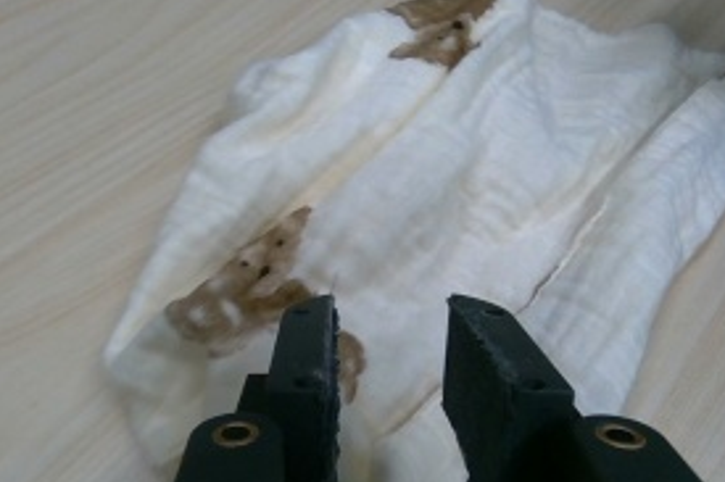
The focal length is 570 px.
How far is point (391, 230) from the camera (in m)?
0.19
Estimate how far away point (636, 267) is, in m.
0.20
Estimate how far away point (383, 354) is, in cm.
17.5
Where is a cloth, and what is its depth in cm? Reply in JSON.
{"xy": [489, 154], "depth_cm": 21.9}
